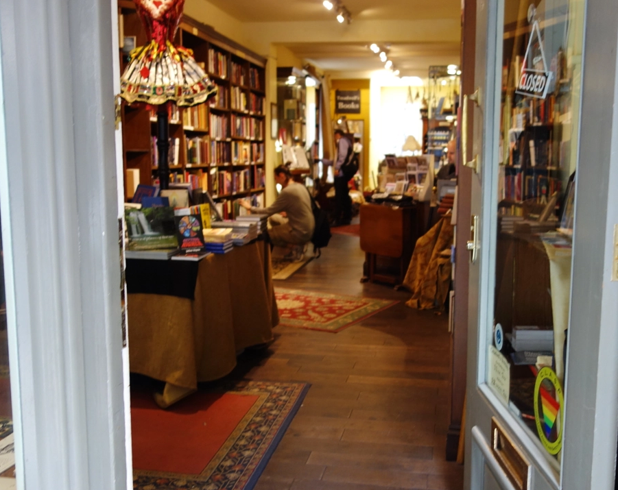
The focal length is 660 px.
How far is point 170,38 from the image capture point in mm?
3647

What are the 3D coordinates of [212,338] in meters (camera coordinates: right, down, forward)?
(-0.53, 0.51, 3.65)

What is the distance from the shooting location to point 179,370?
3.41m

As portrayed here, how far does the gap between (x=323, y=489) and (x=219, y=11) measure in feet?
21.6

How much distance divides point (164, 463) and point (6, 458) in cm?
190

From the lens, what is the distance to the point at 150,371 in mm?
3474

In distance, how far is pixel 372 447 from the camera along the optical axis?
307 cm

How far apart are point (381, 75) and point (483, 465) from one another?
14.9m

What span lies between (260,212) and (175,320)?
3.74m

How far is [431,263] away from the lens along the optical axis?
18.4ft

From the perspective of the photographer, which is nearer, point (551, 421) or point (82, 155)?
point (82, 155)

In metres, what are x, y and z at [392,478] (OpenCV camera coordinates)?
(0.35, 0.98, 2.77)

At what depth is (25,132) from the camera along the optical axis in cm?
103

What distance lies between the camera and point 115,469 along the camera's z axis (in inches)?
45.5

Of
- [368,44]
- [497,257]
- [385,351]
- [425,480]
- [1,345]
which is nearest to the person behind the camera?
[1,345]

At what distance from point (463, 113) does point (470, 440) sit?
1194 millimetres

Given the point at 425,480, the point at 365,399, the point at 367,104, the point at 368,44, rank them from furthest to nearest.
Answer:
the point at 367,104, the point at 368,44, the point at 365,399, the point at 425,480

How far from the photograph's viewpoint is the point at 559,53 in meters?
1.62

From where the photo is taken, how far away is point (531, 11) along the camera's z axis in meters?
1.76

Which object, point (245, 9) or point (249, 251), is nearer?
point (249, 251)

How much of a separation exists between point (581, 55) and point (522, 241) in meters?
0.58

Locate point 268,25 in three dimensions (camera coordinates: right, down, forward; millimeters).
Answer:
(-551, -2994, 9010)

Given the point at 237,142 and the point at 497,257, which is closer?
the point at 497,257
